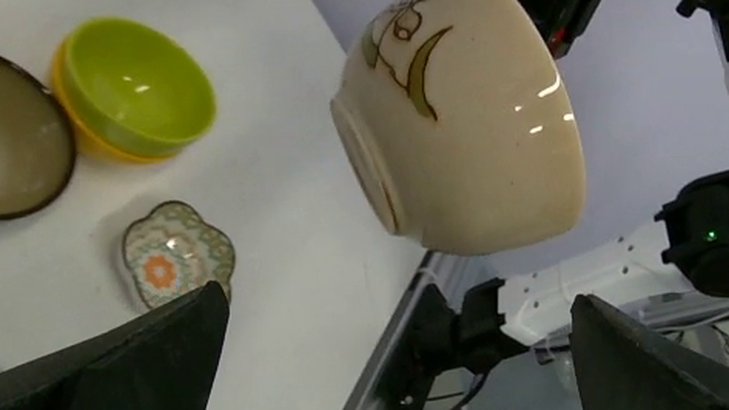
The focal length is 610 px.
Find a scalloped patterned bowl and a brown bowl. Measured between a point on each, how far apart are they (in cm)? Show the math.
Scalloped patterned bowl: pixel (173, 252), depth: about 49.8 cm
Brown bowl: pixel (2, 144), depth: about 40.7 cm
Gap across the image: about 11.1 cm
Depth gap = 49.8 - 40.7 = 9.1 cm
Distance = sqrt(gap across the image^2 + depth gap^2) = sqrt(11.1^2 + 9.1^2) = 14.4 cm
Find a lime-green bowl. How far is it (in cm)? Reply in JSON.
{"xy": [136, 88], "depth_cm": 47.9}
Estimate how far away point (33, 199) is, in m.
0.382
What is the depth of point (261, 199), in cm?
61.4
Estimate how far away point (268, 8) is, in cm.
72.3
